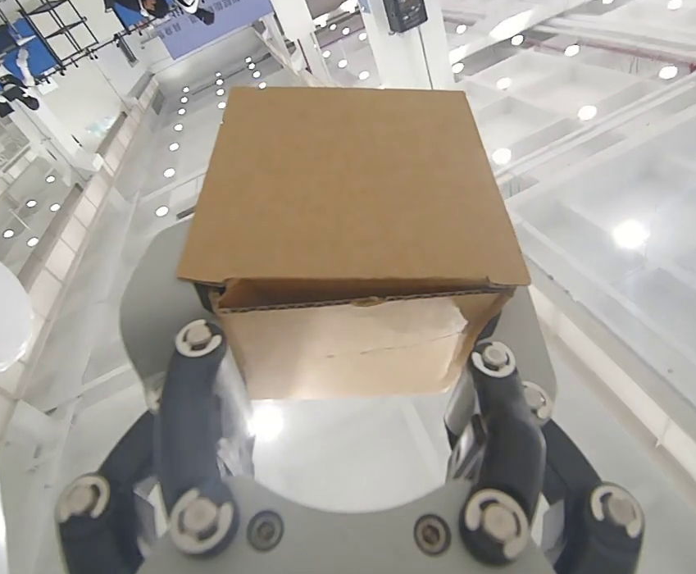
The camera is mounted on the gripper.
Prompt: Report the depth value at point (648, 102).
A: 20.8 feet
B: 31.6 feet
C: 13.7 feet
Response: A

Prompt: Report the depth value at point (52, 180).
A: 8.4 feet
B: 47.5 feet
C: 14.9 feet
D: 26.6 feet
Response: D

Prompt: Report the depth value at point (15, 417).
A: 22.6 feet
B: 45.6 feet
Response: A

Prompt: Report the depth value at point (313, 184).
A: 0.4 feet
B: 0.2 feet
C: 1.2 feet
D: 0.6 feet
Response: A

